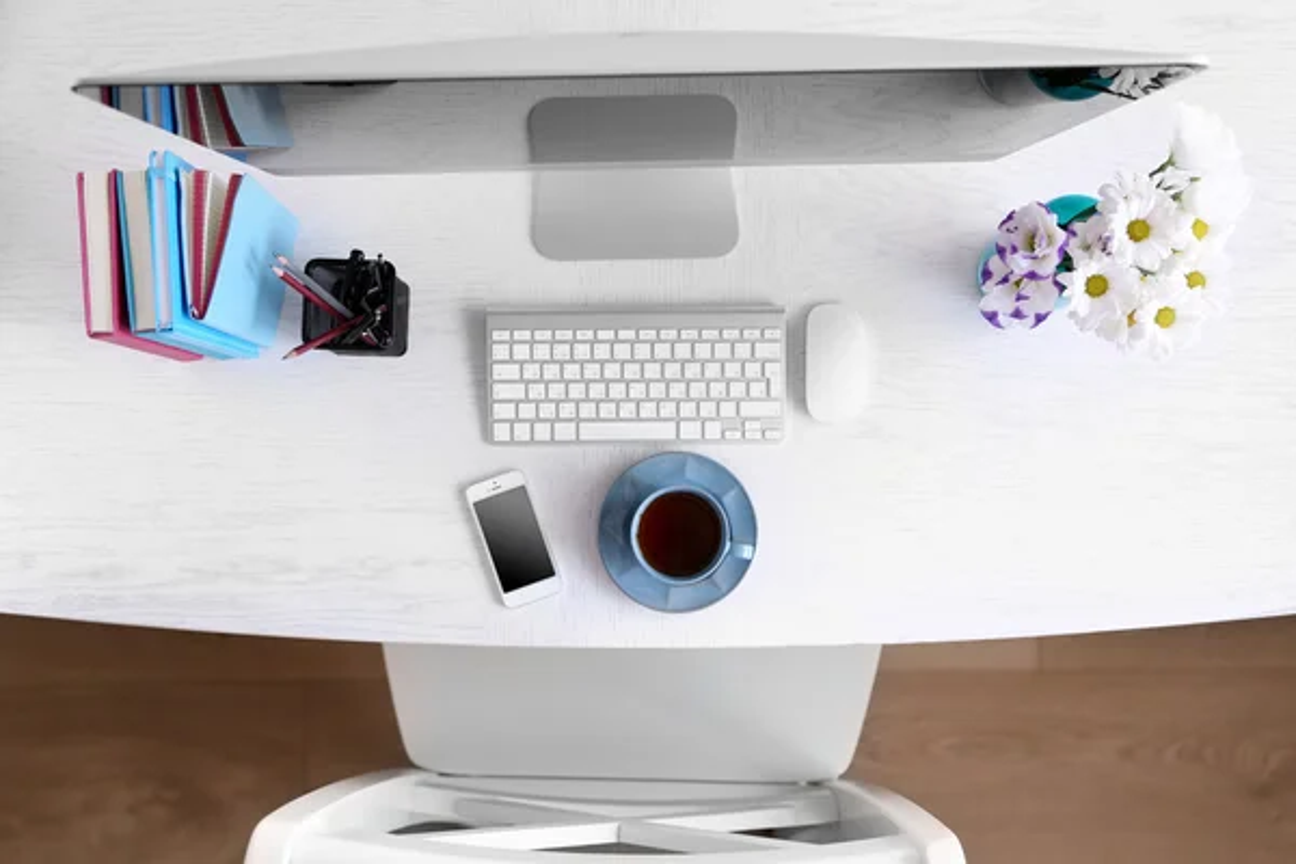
[request] How far into the scene is the blue book at pixel 176,273, counting from the camera? (Unit: feet) Round it.
[reply] 4
[request] does the bouquet of white flower exceed 2 feet in distance from the camera
[reply] Yep
[request] From where this photo was taken, how far away is the white keyboard? (Unit: feet) Round it.
[reply] 4
[request] How far off is the monitor stand from whoever took this picture? (Unit: feet) Round it.
[reply] 4
[request] What depth does the camera see the pink book at pixel 109,268 at? (Unit: feet) Round it.
[reply] 4
[request] Under 9.8 feet from the camera, the point at 130,601?
[reply] Yep
[request] Depth reading at the point at 1009,616? (Unit: feet) Round it.
[reply] 4
[request] What's the length of the vector from the blue book at pixel 176,273 to the bouquet of white flower at pixel 1128,249? (Unit: feet) Round it.
[reply] 2
